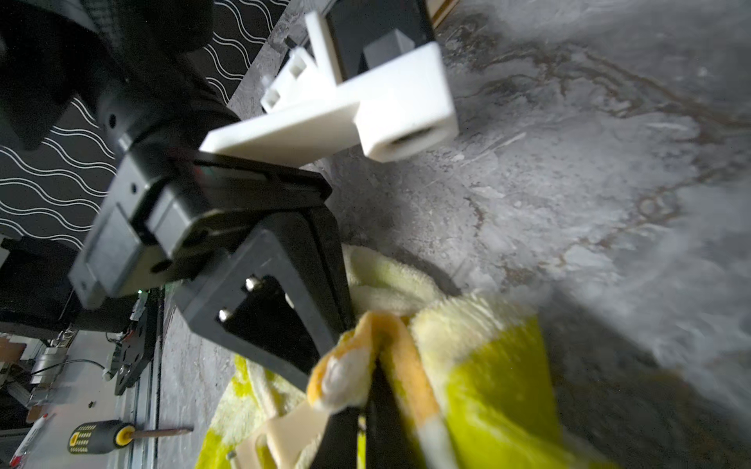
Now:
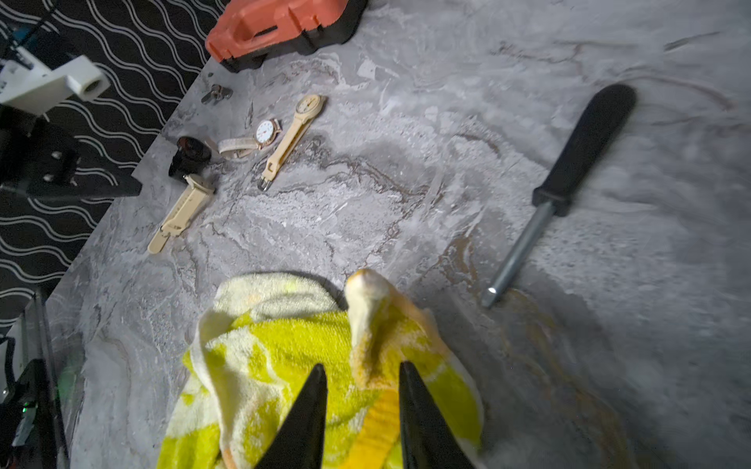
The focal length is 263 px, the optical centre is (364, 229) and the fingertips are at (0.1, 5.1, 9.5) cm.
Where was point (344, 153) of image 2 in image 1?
[527, 40]
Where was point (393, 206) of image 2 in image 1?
[663, 148]
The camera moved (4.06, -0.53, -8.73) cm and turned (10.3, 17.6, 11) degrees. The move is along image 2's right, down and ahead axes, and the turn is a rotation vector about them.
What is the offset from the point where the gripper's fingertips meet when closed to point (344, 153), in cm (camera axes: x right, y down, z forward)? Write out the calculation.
Match in image 1: (527, 40)
Lens distortion: small
Corrected for the turn = (527, 40) rotated by (-10.3, -17.6, -11) degrees = (395, 104)
Shift in x = 395 - 344 = 51 px
Pixels from centre = 395 - 364 = 31 px
Depth = (focal length * move right - pixels from centre * move ahead) / shift = (263 * 4.06 - 31 * (-8.73)) / 51 = (1067.78 - (-270.63)) / 51 = 1338.41 / 51 = 26.2 cm
Right of the camera ~ -2.0 cm
Down from the camera ~ -7.1 cm
Offset = (right, down, depth) - fingertips = (-2.0, -7.1, 26.2) - (0.1, 5.1, 9.5) = (-2.1, -12.2, 16.7) cm
Between the fingers? no
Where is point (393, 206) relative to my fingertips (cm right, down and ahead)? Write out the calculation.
Match in image 1: (663, 148)
Lens distortion: small
Corrected for the turn = (663, 148) rotated by (-10.3, -17.6, -11) degrees = (504, 175)
Shift in x = 504 - 393 = 111 px
Pixels from centre = 504 - 364 = 140 px
Depth = (focal length * move right - pixels from centre * move ahead) / shift = (263 * 4.06 - 140 * (-8.73)) / 111 = (1067.78 - (-1222.2)) / 111 = 2289.98 / 111 = 20.6 cm
Right of the camera = (x - centre x) * depth / focal length = (393 - 364) * 20.6 / 263 = 2.3 cm
Down from the camera = (y - centre y) * depth / focal length = (206 - 229) * 20.6 / 263 = -1.8 cm
Offset = (right, down, depth) - fingertips = (2.3, -1.8, 20.6) - (0.1, 5.1, 9.5) = (2.2, -6.9, 11.1) cm
Between the fingers? no
